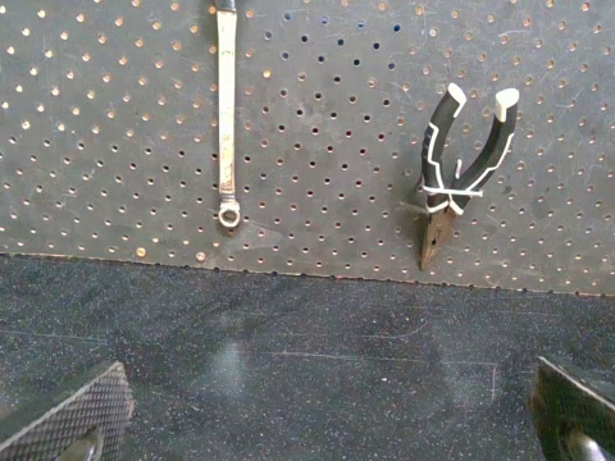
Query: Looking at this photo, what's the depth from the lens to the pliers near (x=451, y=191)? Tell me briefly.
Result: About 304 mm from the camera.
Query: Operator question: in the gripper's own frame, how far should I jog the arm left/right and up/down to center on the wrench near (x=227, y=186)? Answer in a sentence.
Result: It's 89 mm left and 42 mm down.
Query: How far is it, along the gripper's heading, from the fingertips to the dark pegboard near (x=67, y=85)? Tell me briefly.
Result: 238 mm more.
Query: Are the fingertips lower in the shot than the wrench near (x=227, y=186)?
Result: Yes.
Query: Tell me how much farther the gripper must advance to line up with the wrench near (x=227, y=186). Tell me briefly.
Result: Something like 238 mm.
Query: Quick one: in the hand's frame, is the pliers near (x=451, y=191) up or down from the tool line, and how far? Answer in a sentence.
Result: It's 35 mm down in the gripper's frame.
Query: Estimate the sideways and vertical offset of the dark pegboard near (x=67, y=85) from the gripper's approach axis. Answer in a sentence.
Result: You'd move 202 mm left and 35 mm up.
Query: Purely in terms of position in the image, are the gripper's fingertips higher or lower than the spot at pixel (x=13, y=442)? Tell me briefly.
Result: The gripper's fingertips are higher in the image.
